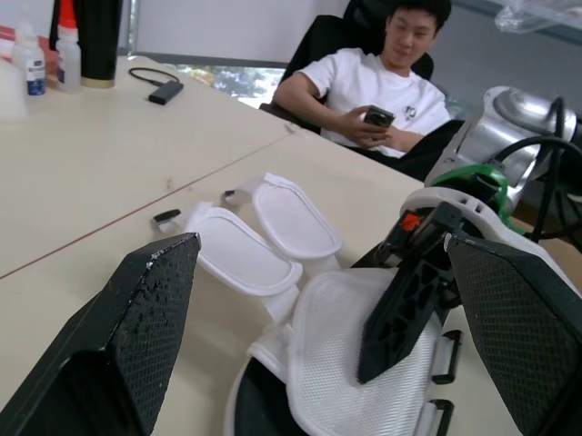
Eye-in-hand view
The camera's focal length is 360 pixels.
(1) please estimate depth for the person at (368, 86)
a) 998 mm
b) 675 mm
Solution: a)
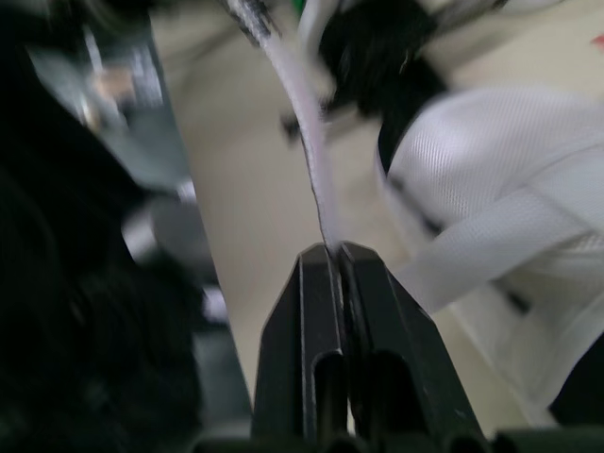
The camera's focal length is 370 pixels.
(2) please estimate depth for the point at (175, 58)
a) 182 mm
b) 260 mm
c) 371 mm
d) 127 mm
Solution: c)
